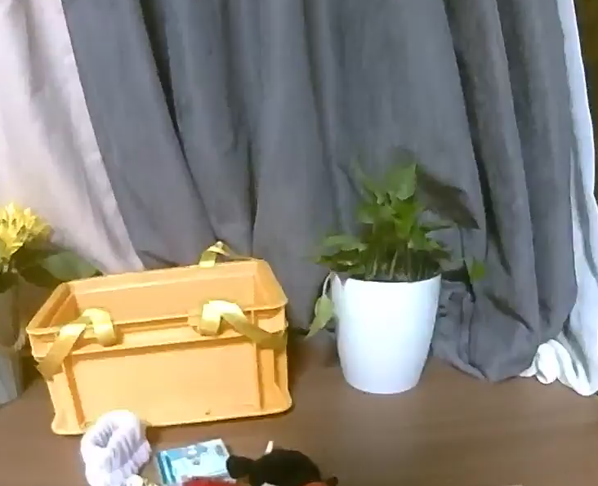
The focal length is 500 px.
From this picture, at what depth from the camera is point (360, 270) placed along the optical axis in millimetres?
572

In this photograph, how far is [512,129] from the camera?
1.754ft

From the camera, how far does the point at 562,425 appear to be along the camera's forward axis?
1.670 ft

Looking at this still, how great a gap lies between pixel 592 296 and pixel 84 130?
2.454 feet

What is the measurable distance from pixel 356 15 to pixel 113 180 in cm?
42.7

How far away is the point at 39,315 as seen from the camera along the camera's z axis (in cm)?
51.6

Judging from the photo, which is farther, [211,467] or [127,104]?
[127,104]

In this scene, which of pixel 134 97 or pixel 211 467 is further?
pixel 134 97

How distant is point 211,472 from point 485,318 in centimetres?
41.5

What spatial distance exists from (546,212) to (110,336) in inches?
20.14

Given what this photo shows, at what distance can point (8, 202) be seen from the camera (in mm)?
673

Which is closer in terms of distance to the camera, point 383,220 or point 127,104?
point 383,220

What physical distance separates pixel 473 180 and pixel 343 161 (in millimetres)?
196

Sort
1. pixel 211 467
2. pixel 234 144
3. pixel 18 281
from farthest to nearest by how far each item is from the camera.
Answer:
pixel 234 144, pixel 18 281, pixel 211 467

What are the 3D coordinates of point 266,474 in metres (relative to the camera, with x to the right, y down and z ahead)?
(-0.027, 0.195, 0.395)

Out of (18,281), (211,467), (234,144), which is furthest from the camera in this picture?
(234,144)

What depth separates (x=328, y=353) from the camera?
715mm

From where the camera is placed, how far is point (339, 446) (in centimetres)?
49.6

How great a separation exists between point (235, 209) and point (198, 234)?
0.064 m

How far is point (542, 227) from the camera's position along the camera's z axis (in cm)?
56.1

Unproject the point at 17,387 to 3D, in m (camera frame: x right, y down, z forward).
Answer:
(-0.392, 0.186, 0.600)

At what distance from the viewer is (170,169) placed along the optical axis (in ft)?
2.163

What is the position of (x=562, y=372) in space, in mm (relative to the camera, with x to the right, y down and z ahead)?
(358, 158, 599)
